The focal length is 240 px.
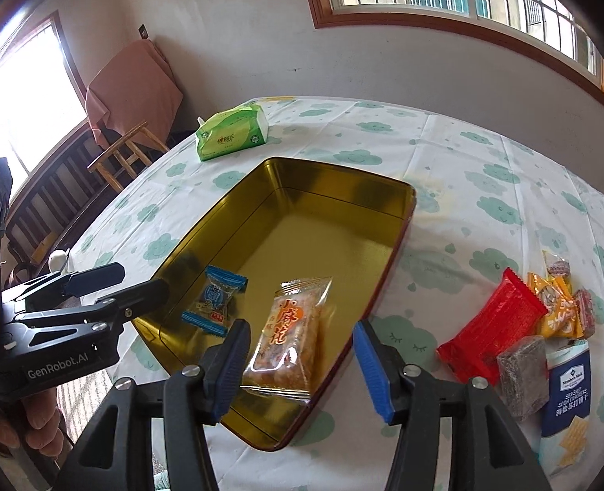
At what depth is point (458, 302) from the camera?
6.79 inches

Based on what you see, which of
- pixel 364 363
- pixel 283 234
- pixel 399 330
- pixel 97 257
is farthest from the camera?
pixel 97 257

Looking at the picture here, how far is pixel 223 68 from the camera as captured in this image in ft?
4.433

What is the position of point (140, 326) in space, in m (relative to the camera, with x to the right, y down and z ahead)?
(-0.144, 0.070, 0.172)

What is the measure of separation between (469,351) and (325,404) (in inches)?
4.53

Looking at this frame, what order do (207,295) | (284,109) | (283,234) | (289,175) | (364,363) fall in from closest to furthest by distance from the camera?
(364,363) → (207,295) → (283,234) → (289,175) → (284,109)

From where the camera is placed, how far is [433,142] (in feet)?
1.089

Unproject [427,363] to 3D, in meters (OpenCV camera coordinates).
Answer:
(0.096, 0.088, 0.149)

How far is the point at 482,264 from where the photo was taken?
188 millimetres

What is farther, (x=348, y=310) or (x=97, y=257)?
(x=97, y=257)

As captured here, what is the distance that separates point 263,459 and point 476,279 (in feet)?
0.778

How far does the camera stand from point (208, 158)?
420 millimetres

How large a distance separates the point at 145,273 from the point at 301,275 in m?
0.210

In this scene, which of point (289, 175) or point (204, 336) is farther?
point (289, 175)

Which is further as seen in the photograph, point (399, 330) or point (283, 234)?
point (283, 234)

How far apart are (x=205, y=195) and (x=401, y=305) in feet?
1.008

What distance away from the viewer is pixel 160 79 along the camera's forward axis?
1504 mm

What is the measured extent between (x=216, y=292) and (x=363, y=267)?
13.4cm

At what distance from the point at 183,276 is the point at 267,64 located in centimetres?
150.5

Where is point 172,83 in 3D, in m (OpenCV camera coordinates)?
(-1.168, -1.501, 1.605)

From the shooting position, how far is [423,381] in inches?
2.53

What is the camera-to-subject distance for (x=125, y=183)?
1.470 meters

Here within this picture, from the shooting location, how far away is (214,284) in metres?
0.206
